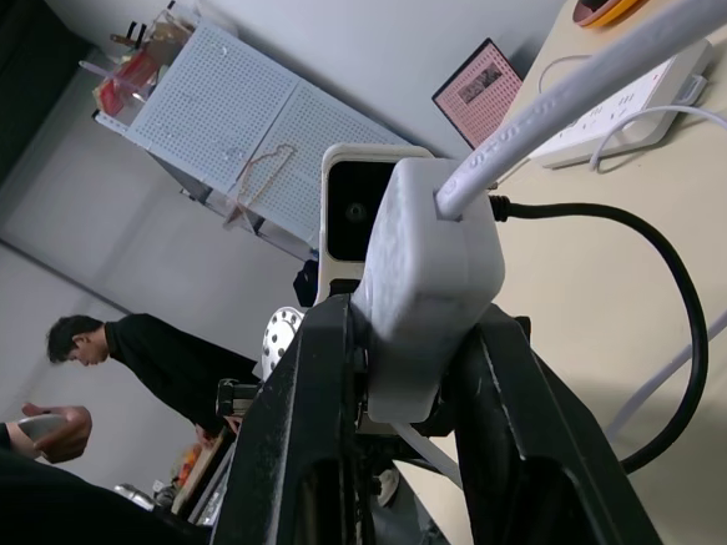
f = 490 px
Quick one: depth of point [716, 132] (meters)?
Point [716, 132] sits about 0.385m away.
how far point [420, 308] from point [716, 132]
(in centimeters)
Around 42.5cm.
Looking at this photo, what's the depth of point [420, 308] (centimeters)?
Around 7.3cm.
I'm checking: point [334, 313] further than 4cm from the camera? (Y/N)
Y.
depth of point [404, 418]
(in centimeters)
10.1cm, roughly.
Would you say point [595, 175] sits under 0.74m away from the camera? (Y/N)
Y.
